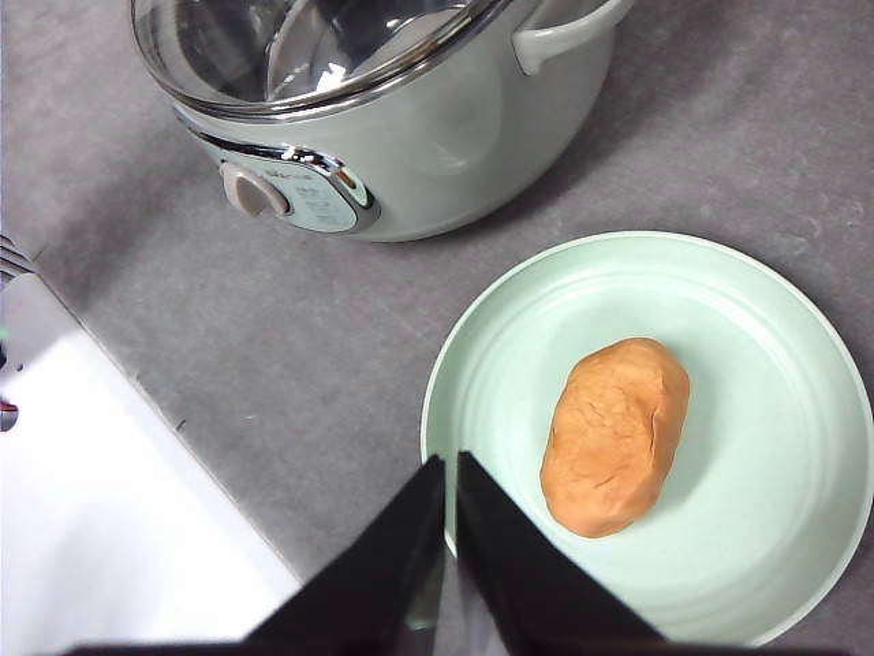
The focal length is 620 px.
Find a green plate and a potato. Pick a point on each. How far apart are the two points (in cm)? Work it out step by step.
Green plate: at (765, 302), depth ≈ 29.5 cm
Potato: at (615, 435), depth ≈ 26.3 cm
Offset across the image ≈ 9.8 cm
Depth offset = 29.5 - 26.3 = 3.2 cm
Distance = sqrt(offset across the image^2 + depth offset^2) = sqrt(9.8^2 + 3.2^2) = 10.3 cm
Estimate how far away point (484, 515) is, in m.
0.097
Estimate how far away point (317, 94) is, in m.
0.265
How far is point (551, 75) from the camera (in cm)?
28.8
